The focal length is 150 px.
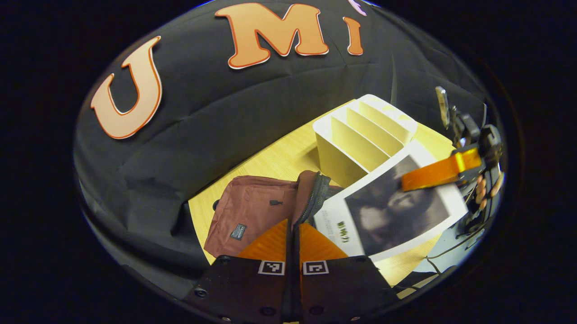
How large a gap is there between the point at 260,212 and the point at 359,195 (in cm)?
24.5

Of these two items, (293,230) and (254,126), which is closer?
(293,230)

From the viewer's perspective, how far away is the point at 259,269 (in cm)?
6.4

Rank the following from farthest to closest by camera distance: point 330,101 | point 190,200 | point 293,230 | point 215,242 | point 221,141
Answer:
point 330,101
point 190,200
point 221,141
point 215,242
point 293,230

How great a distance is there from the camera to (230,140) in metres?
0.443

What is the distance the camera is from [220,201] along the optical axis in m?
0.372

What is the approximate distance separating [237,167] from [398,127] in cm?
64.5

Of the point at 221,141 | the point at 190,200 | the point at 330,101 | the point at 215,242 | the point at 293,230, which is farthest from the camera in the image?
the point at 330,101

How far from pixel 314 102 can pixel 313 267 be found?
0.611 m

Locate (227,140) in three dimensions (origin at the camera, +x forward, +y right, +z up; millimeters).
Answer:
(434, -197, 93)

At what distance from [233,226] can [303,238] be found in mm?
279

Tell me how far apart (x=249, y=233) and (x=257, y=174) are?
26.6 cm

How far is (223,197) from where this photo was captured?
0.379 metres

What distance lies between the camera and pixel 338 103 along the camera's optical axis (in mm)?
645

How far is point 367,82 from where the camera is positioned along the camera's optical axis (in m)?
0.642

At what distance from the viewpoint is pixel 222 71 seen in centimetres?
25.9

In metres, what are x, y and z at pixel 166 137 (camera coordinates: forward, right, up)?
(0.289, -0.339, 0.090)

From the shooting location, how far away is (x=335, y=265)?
0.064m

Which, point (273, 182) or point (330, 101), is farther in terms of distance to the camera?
point (330, 101)

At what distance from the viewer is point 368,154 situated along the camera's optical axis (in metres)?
0.361

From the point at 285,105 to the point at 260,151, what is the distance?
0.783 feet

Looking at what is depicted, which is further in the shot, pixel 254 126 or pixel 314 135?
pixel 314 135

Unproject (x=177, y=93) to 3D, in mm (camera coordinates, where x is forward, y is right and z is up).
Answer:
(232, -271, 202)
